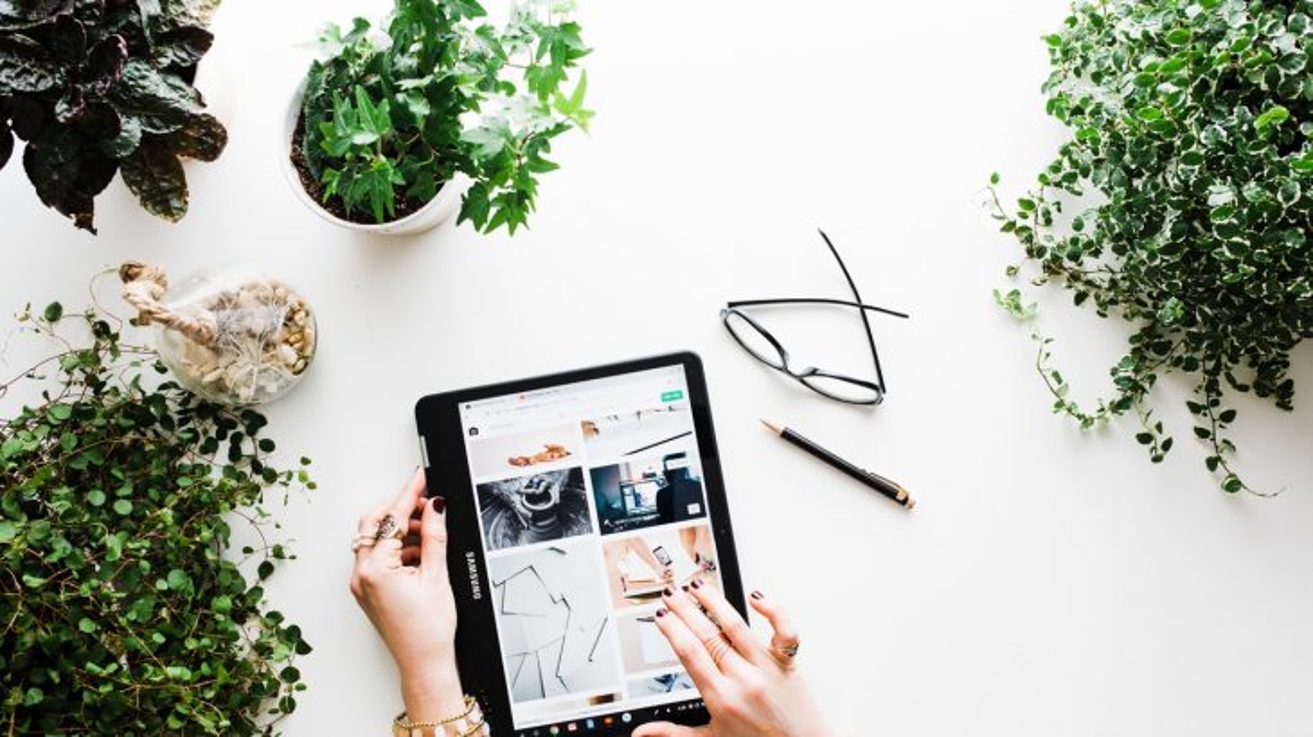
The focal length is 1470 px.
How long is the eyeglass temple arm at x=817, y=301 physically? Estimated 13.8 centimetres.
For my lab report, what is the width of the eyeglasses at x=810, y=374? Close to 13.7 centimetres.
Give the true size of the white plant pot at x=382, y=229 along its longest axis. About 13.6 centimetres.
